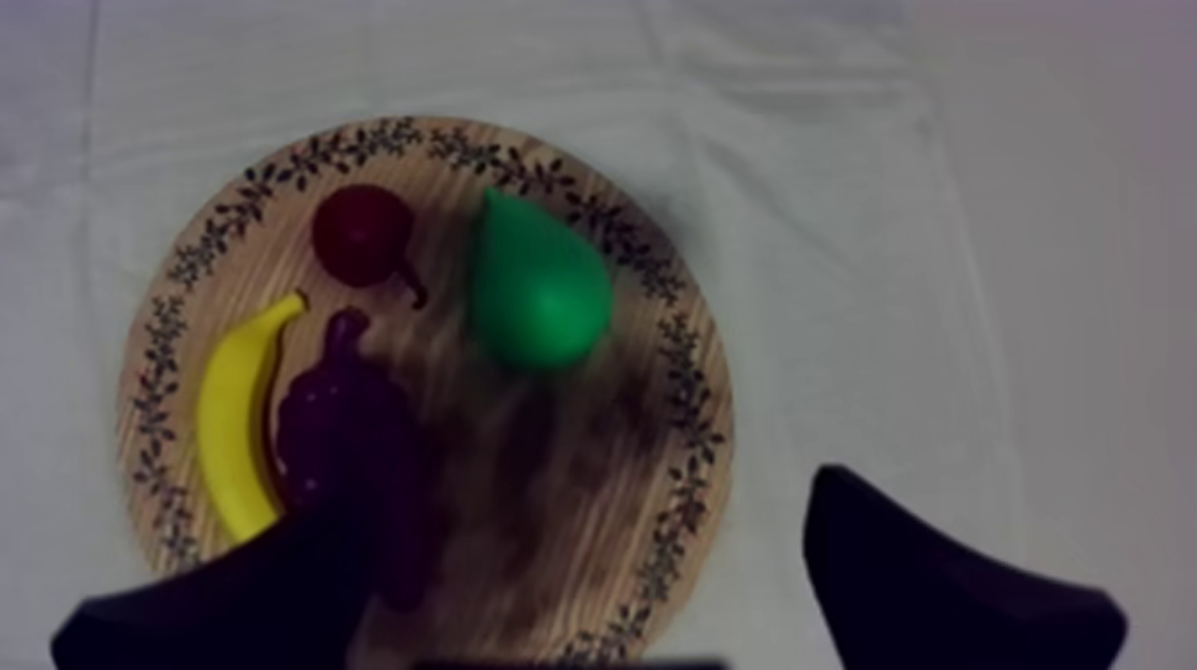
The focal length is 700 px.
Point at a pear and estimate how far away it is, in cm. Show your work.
Pixel: (542, 296)
Edges: (526, 369), (555, 217)
Span in the image = sqrt((555 - 526)^2 + (369 - 217)^2) = 155 px
Real span: about 6.8 cm
Distance = focal length * real span / span in the image = 700 * 6.8 / 155 = 30.7 cm
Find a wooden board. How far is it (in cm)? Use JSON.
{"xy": [588, 451], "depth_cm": 33.0}
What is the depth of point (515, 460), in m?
0.323
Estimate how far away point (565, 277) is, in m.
0.286
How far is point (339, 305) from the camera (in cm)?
31.0
